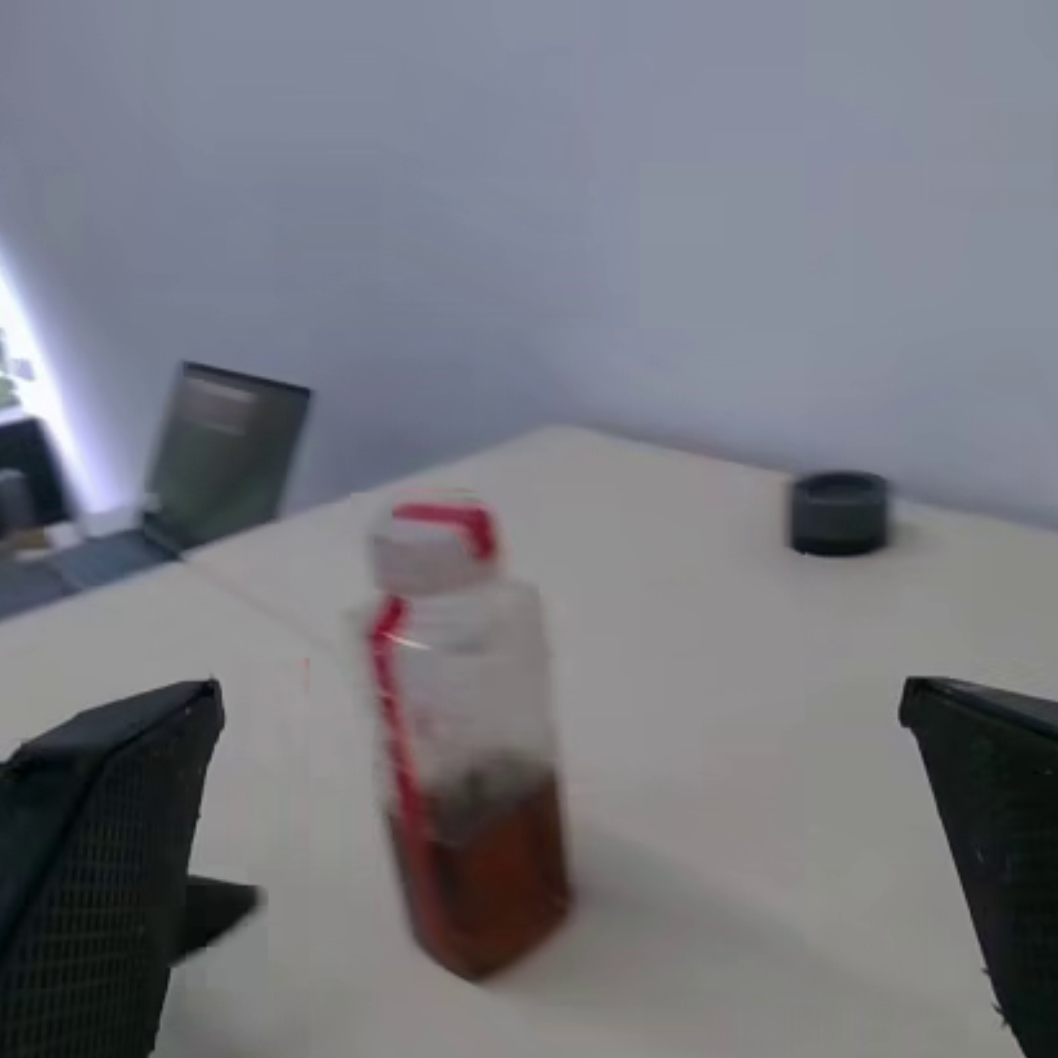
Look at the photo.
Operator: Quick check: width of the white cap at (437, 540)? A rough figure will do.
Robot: 4 centimetres
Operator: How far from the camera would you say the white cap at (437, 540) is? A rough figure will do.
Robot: 30 centimetres
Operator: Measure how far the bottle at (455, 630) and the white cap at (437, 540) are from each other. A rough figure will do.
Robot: 3 centimetres
